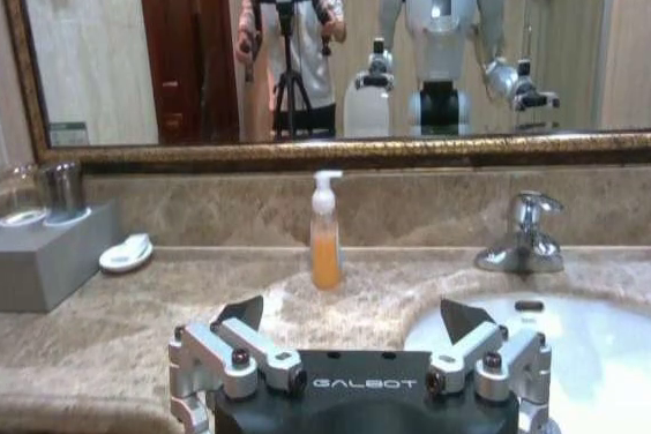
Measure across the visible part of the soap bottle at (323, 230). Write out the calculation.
Actual span ≈ 4.9 cm
Edge pixels: (310, 230), (338, 230)
Apparent span = 338 - 310 = 28 px
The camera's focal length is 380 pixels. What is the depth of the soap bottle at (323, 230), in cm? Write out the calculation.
Depth = focal length * actual span / apparent span = 380 * 4.9 / 28 = 66.5 cm
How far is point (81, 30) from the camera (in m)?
1.055
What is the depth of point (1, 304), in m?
0.647
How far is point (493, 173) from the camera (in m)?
0.724
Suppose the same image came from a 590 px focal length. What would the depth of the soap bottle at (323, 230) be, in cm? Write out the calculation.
Depth = focal length * actual span / apparent span = 590 * 4.9 / 28 = 103.2 cm
